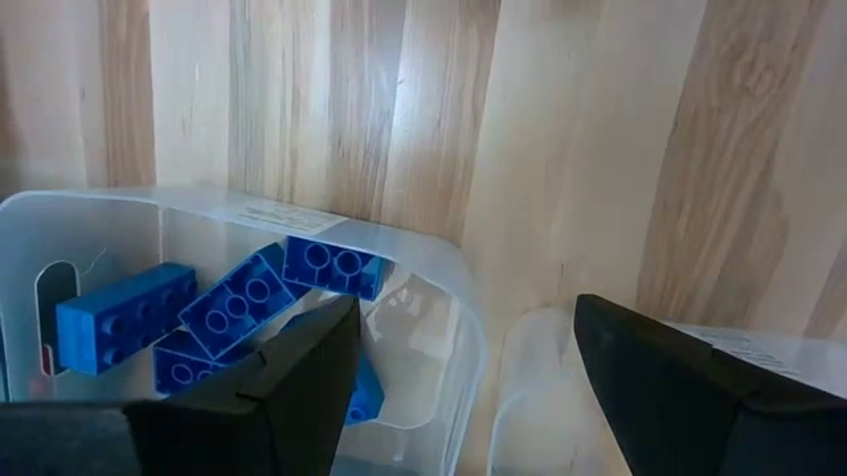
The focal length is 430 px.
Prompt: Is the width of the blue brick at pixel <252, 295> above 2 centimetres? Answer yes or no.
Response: Yes

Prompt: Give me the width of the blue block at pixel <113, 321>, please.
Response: To fit around the blue block at pixel <113, 321>, the fingers should spread 3.4 centimetres.

